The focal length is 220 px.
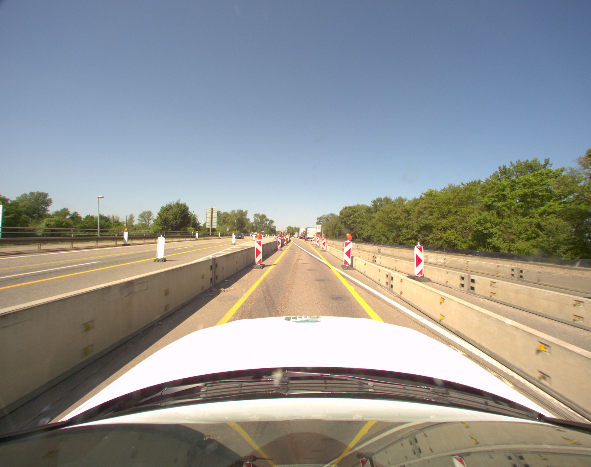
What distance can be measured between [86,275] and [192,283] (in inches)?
209

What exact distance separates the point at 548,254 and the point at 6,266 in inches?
1198

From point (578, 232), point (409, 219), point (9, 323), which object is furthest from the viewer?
point (409, 219)

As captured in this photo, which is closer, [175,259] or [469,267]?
[469,267]

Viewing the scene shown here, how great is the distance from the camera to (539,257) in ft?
53.2

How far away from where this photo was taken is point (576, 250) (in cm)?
1585

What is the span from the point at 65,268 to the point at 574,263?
26988 millimetres

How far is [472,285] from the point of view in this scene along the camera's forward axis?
597cm

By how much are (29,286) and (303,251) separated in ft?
46.5

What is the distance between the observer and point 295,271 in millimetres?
8718

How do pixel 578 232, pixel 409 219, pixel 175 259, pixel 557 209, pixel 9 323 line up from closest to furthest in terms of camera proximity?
pixel 9 323, pixel 175 259, pixel 578 232, pixel 557 209, pixel 409 219

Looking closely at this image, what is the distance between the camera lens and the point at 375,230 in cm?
4718

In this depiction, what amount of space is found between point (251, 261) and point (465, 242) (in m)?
24.7

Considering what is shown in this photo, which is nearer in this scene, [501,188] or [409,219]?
[501,188]

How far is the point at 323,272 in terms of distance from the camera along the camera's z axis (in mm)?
8510

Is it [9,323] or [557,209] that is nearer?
[9,323]

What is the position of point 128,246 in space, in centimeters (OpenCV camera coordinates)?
(-1506, 123, 1942)

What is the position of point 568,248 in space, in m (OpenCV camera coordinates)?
(19.93, 1.21, 16.37)

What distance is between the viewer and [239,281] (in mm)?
7201

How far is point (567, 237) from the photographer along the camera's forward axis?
15.1 m

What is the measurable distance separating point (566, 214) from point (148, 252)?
96.4ft

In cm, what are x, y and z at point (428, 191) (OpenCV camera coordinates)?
(1915, -602, 3282)

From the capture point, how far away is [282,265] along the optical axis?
10.5 m
